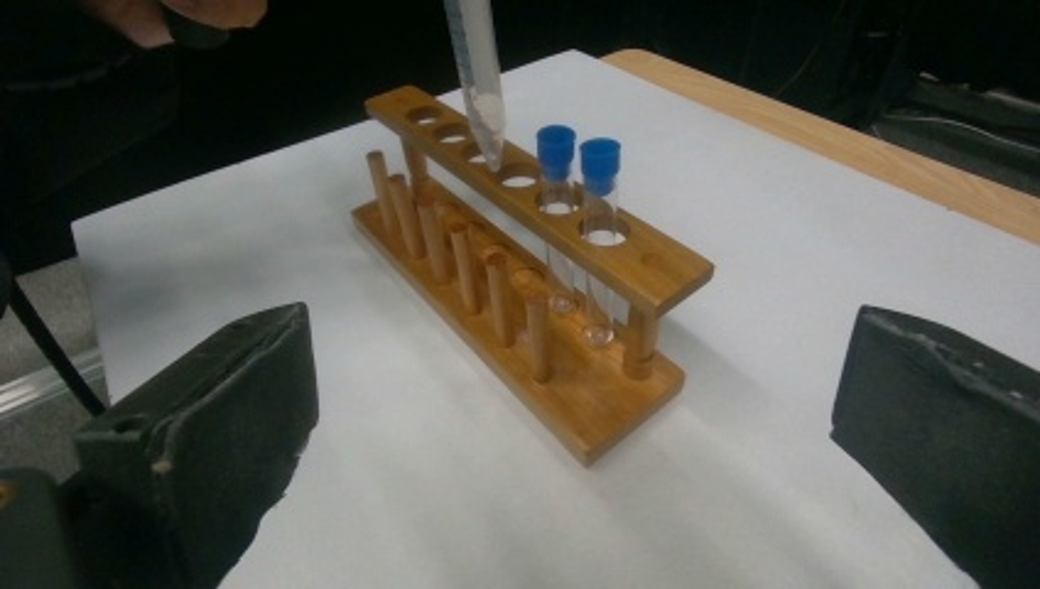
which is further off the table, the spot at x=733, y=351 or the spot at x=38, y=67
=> It's the spot at x=38, y=67.
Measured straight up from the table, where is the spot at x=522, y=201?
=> It's 8.5 cm up.
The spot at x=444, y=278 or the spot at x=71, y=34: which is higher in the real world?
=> It's the spot at x=71, y=34.
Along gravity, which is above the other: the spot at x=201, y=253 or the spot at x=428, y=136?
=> It's the spot at x=428, y=136.
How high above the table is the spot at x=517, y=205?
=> Its height is 8.5 cm.
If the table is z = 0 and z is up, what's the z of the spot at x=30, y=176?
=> It's 8.4 cm up.
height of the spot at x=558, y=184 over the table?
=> Its height is 10.0 cm.
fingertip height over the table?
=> The tips are 14.6 cm up.
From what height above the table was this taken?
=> It's 23.0 cm up.
